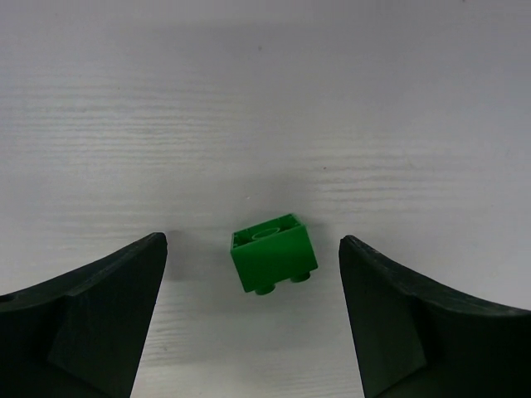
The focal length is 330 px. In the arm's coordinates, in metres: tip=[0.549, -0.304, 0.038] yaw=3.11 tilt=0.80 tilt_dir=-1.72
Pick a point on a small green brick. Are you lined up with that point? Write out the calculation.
Small green brick: at (274, 253)
Spot straight below the gripper: (250, 240)
Gap right in the image ≈ 0.007 m
Gap up in the image ≈ -0.001 m
Image right, in the arm's axes = (cos(yaw), sin(yaw)) = (cos(3.11), sin(3.11)) = (-1.000, 0.032)
Image up, in the arm's axes = (-sin(yaw), cos(yaw)) = (-0.032, -1.000)
Move = gap right × image right + gap up × image up = 0.007 × (-1.000, 0.032) + (-0.001) × (-0.032, -1.000) = (-0.007, 0.001) m
Target = tip + move = (0.549, -0.304) + (-0.007, 0.001) = (0.542, -0.303) m
Distance to move = √((-0.007)² + 0.001²) = 0.007 m
Lined up (within 0.02 m)? 0.007 < 0.02, so yes
